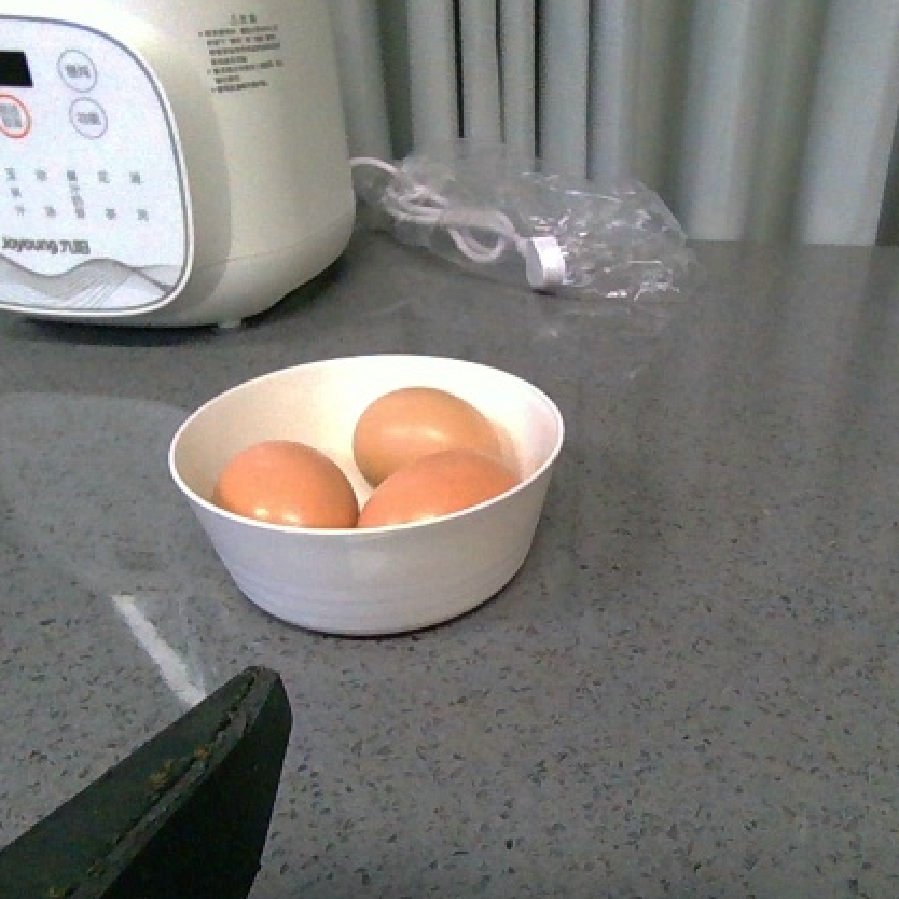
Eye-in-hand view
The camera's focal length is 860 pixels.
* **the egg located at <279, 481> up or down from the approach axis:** down
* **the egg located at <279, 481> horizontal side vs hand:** left
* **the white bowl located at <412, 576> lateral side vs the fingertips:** left
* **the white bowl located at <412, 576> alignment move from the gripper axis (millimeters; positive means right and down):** -46, 64
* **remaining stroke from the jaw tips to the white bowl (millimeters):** 116
